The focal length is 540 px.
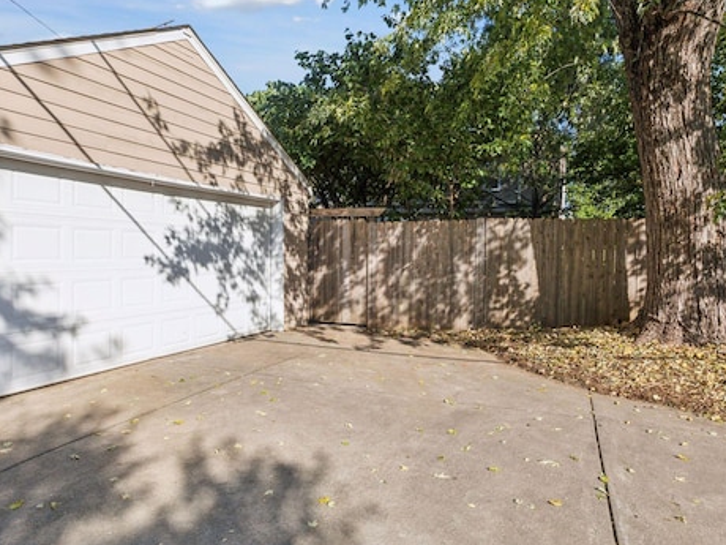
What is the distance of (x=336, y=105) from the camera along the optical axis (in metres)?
8.90

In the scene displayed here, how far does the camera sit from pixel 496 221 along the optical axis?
305 inches

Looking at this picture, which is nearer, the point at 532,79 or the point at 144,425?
the point at 144,425

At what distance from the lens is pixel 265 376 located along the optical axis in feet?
17.7

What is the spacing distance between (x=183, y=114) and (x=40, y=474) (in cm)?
442

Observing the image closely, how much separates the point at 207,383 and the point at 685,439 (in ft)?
12.9

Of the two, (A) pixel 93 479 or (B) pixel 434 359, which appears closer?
(A) pixel 93 479

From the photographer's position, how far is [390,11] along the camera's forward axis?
882 cm

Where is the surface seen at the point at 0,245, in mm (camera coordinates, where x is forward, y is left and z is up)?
(4466, 2990, 225)

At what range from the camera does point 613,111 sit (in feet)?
30.6

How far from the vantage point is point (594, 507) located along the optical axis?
2835 millimetres

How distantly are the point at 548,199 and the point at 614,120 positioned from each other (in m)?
2.36

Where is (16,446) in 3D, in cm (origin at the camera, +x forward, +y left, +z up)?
(358, 226, -113)

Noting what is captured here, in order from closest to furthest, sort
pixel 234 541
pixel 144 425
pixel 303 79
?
pixel 234 541 → pixel 144 425 → pixel 303 79

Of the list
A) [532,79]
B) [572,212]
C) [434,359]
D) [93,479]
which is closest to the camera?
[93,479]

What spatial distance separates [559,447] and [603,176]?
25.8 ft

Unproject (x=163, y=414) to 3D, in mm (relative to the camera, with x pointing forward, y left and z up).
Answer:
(4207, 1536, -1090)

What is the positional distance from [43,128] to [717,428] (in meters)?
6.00

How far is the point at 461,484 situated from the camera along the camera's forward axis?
3.09 m

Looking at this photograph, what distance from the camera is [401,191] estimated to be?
9.60 metres

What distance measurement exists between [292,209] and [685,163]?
5234 mm

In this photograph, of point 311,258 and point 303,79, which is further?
point 303,79

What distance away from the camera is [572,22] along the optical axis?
5.57m
